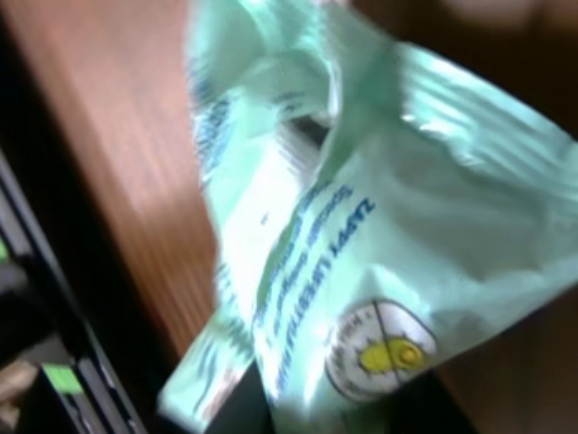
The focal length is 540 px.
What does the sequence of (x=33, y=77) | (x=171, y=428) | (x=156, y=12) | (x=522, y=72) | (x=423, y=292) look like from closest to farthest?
(x=423, y=292) < (x=522, y=72) < (x=156, y=12) < (x=33, y=77) < (x=171, y=428)

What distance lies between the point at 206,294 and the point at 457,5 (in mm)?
123

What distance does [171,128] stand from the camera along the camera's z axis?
0.157 m

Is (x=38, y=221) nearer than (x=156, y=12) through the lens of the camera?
No

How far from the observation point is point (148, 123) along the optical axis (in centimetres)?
16.2

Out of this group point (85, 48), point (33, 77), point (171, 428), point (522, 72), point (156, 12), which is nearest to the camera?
point (522, 72)

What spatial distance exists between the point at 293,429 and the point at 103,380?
0.163 metres

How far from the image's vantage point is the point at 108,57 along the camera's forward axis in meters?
0.159

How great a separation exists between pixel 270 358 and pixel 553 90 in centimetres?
6.8

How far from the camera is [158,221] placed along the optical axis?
0.591 feet

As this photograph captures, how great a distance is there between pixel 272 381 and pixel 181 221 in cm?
10.5

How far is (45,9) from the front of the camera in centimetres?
16.6

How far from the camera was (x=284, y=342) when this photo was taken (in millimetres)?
73

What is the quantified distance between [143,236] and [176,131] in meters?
0.049

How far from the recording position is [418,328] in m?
0.066

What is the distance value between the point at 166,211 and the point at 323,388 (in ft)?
0.384

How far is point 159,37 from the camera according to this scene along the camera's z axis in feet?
0.471

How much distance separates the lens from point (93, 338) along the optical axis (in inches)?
7.91

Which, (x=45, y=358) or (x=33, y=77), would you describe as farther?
(x=45, y=358)

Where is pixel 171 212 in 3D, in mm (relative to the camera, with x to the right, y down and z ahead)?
(-37, -1, 174)

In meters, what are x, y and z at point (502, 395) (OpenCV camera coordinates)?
(0.052, 0.043, 0.129)

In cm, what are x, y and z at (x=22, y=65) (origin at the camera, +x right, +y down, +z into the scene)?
(-9.0, -5.2, 18.6)

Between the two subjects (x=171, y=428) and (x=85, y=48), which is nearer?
(x=85, y=48)
